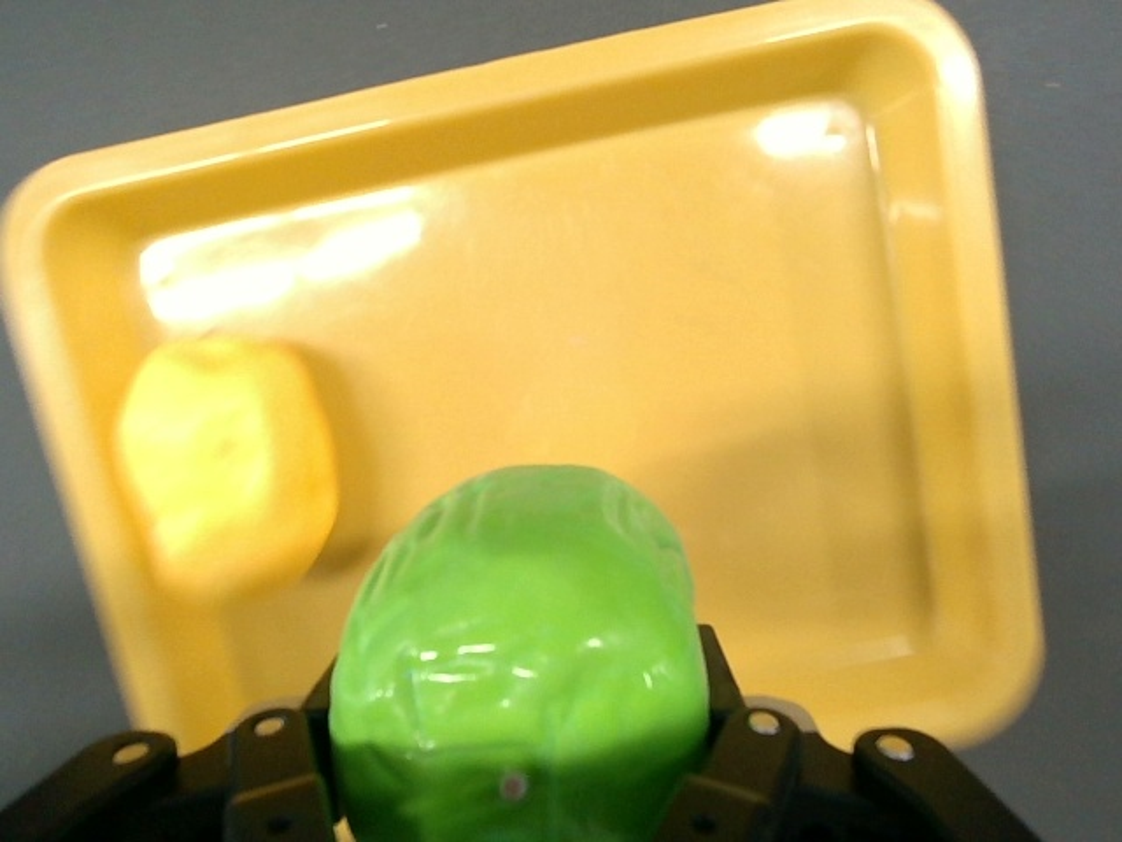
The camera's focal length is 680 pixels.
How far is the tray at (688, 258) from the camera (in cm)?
23.2
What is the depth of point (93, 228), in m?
0.233
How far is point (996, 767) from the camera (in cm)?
28.5
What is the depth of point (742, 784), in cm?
9.4
